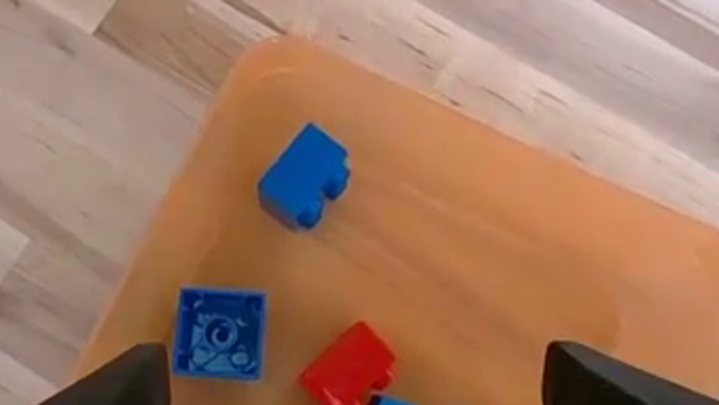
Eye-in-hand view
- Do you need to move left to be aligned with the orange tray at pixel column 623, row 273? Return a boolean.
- False
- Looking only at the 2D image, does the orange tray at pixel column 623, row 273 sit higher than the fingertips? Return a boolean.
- True.
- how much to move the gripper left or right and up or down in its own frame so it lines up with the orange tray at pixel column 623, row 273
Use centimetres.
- Right: 12.6 centimeters, then down: 5.3 centimeters.
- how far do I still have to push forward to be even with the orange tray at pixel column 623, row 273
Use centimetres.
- 17.1 centimeters.
